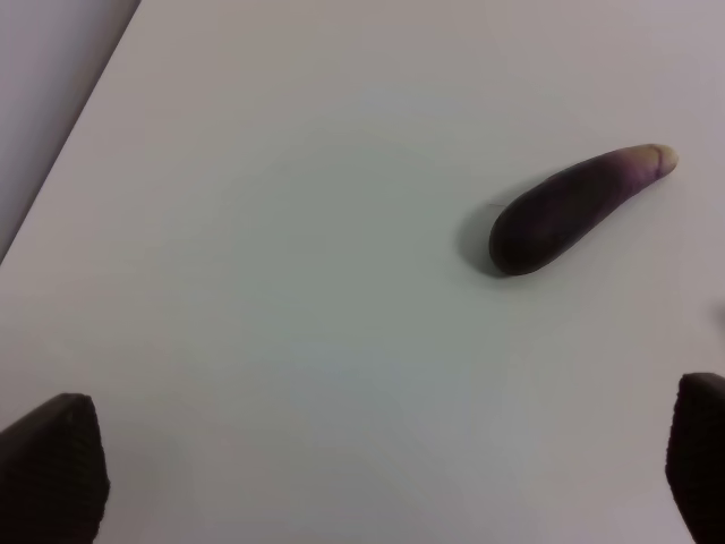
What distance is point (32, 424) from the camera at? A rough figure will do.
Answer:
Around 10 cm.
How far off is point (355, 477) from whoever took this picture? A rough figure will do.
Answer:
Close to 26 cm.
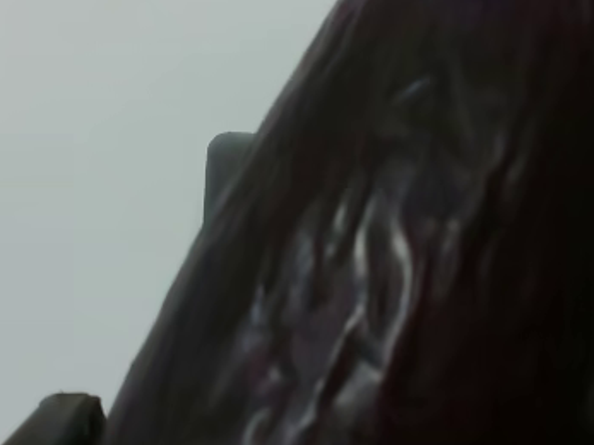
What distance is point (490, 379) from the camera at? A rough figure will do.
Answer:
Around 8 cm.
How far off is point (463, 312) from whoever took this picture? A rough figure will do.
Answer:
Close to 8 cm.
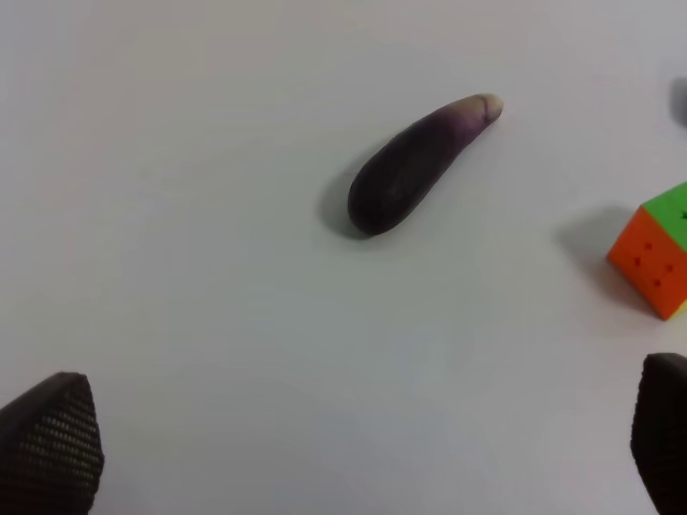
What distance is point (56, 423) from the camera at? A rough figure will do.
Answer:
Around 10 cm.
How far off is point (661, 405) from whoever took this picture? A rough figure will do.
Answer:
Close to 11 cm.
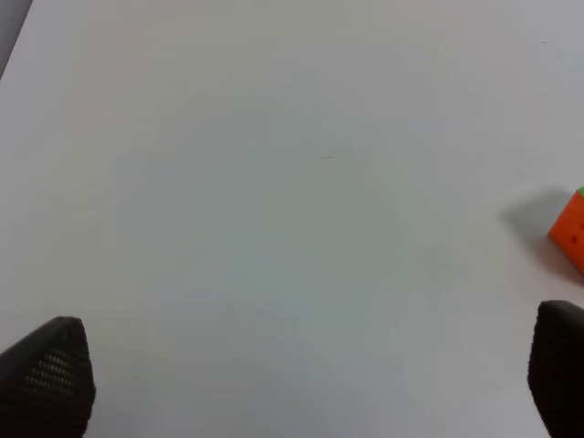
What distance is point (84, 314) from the camera at? A rough figure will do.
Answer:
Around 28 cm.
How far off is point (519, 368) from whoever took this picture? A rough figure will do.
Answer:
Close to 26 cm.
